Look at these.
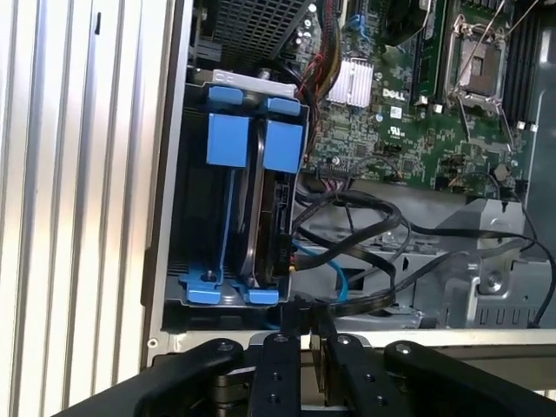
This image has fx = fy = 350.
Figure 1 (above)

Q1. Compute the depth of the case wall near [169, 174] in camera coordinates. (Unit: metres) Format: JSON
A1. {"answer_m": 0.161}

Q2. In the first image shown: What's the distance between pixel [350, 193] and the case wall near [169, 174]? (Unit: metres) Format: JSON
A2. {"answer_m": 0.218}

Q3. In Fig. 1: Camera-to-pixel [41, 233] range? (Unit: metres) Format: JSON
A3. {"answer_m": 0.292}

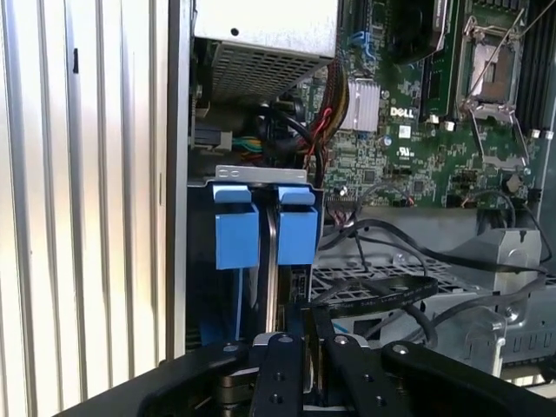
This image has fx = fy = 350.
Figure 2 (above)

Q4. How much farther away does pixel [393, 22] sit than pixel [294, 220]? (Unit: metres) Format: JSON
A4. {"answer_m": 0.137}

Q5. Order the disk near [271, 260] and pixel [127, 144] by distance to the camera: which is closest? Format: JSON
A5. {"answer": "disk near [271, 260]"}

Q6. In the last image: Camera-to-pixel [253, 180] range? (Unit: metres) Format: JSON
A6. {"answer_m": 0.159}

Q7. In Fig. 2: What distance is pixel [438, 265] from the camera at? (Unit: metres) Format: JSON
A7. {"answer_m": 0.343}

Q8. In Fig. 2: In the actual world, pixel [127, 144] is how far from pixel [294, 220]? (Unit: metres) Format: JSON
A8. {"answer_m": 0.192}

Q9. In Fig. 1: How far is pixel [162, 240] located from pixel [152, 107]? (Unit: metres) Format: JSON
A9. {"answer_m": 0.202}

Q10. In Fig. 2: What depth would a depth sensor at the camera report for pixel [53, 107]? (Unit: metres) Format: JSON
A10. {"answer_m": 0.267}

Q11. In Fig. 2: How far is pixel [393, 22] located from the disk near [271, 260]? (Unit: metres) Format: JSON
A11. {"answer_m": 0.257}

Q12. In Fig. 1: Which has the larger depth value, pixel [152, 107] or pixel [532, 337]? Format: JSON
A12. {"answer": "pixel [152, 107]"}

